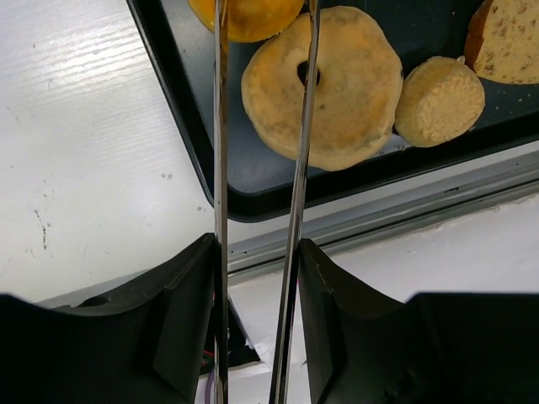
Question: Where in the image can you see any bread?
Answer: (x=253, y=15)

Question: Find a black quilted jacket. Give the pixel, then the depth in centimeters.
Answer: Not in frame

